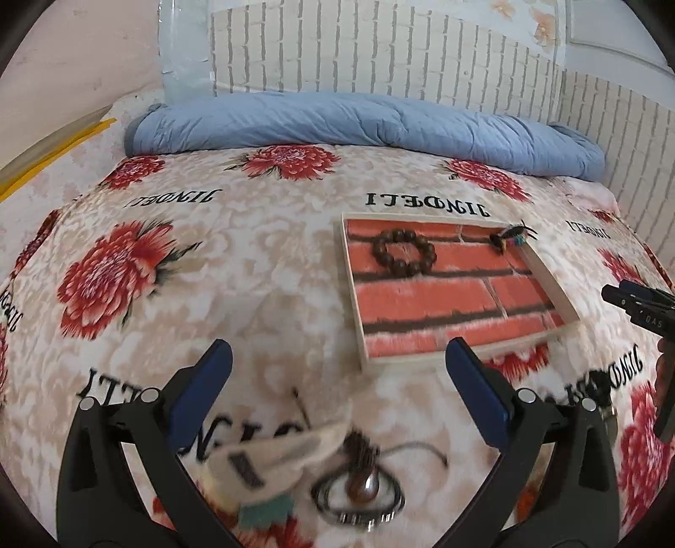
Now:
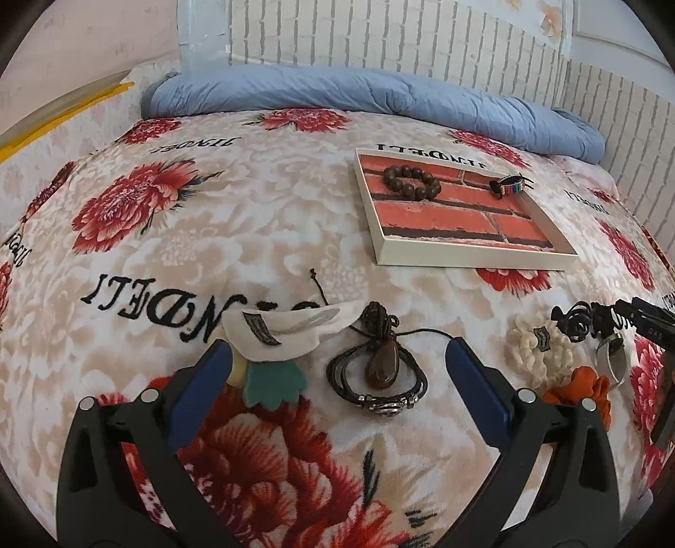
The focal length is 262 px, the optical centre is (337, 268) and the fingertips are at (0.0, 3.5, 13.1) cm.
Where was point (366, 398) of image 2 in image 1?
[347, 515]
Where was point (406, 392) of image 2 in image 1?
[385, 506]
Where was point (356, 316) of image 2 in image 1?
[338, 444]
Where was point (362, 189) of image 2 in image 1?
[348, 271]
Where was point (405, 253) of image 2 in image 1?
[392, 364]
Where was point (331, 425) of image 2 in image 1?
[317, 535]
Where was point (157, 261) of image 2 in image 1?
[141, 365]
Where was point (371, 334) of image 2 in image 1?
[353, 458]
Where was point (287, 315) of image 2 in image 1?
[271, 444]
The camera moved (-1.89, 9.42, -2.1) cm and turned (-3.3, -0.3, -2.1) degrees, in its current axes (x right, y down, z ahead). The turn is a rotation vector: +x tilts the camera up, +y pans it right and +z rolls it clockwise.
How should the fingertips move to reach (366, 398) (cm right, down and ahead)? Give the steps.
In image 1: (347, 515)
Lens distortion: too large to triangulate
Estimated depth ≈ 16.0 cm
Right of the camera ≈ 2.0 cm
Down from the camera ≈ 8.8 cm
From the fingertips = (right, down, depth) - fingertips = (2.0, 8.8, 16.0) - (0.0, 3.5, 13.1) = (2.0, 5.3, 2.9) cm
Is that point where the fingertips would close? no
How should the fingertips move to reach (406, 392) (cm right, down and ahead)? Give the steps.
In image 1: (385, 506)
Lens distortion: too large to triangulate
Estimated depth ≈ 16.6 cm
Right of the camera ≈ 4.9 cm
Down from the camera ≈ 8.8 cm
From the fingertips = (right, down, depth) - fingertips = (4.9, 8.8, 16.6) - (0.0, 3.5, 13.1) = (4.9, 5.3, 3.5) cm
Is that point where the fingertips would close? no
